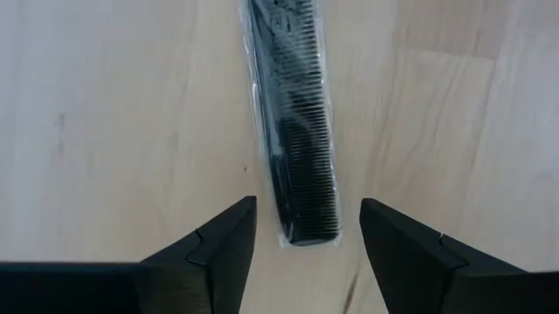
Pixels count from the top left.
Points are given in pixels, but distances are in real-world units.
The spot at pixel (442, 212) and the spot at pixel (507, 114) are 2 inches apart.
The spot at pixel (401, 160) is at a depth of 5 inches.
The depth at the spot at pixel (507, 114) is 5 inches.
